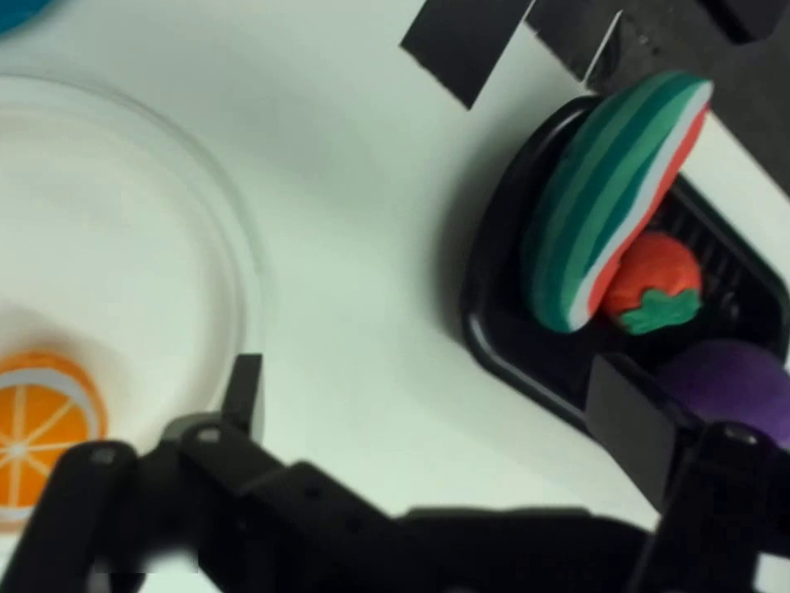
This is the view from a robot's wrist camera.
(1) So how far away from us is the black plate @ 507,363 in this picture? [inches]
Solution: The depth is 12 in.
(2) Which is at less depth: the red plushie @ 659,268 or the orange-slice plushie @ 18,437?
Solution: Going with the orange-slice plushie.
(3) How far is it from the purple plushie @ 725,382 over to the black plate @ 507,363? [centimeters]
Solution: Around 14 cm.
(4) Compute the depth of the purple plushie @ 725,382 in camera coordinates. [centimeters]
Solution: About 33 cm.
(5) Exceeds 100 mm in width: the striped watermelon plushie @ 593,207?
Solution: No.
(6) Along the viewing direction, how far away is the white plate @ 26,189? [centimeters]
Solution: 23 cm or so.
